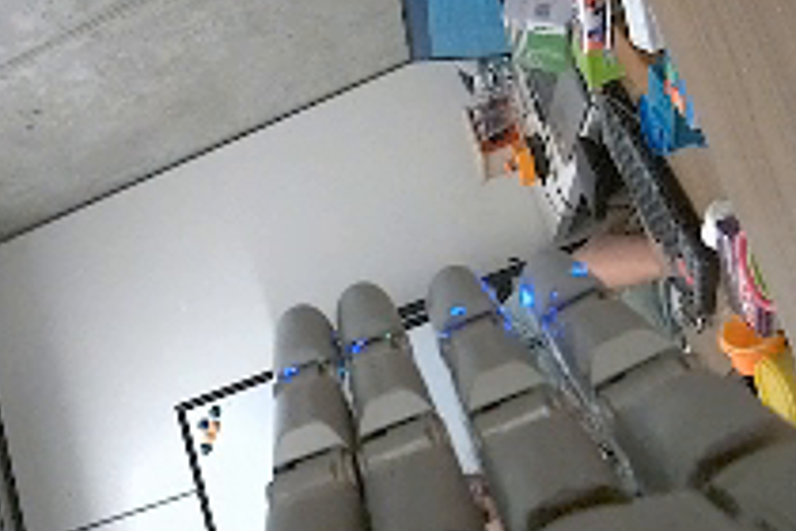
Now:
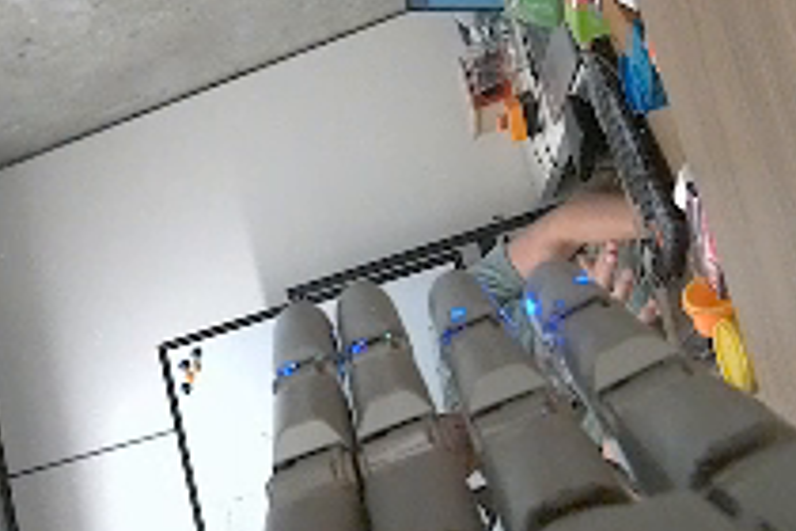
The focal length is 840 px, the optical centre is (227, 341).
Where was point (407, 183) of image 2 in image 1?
[418, 231]
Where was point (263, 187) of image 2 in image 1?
[274, 242]
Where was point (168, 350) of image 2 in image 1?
[186, 411]
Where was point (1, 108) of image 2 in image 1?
[11, 178]
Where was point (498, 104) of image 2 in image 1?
[505, 148]
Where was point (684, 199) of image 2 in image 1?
[713, 237]
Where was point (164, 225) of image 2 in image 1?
[177, 285]
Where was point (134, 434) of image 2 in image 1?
[154, 497]
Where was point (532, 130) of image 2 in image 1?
[542, 173]
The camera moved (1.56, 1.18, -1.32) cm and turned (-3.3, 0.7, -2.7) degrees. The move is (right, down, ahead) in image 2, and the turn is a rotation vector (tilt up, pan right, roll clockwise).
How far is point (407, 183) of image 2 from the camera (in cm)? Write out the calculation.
In image 1: (418, 231)
Lens distortion: small, but non-square pixels can throw off triangulation
Estimated depth ≈ 225.6 cm
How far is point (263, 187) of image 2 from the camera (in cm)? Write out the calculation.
In image 1: (274, 242)
Lens distortion: small, but non-square pixels can throw off triangulation
Estimated depth ≈ 234.3 cm
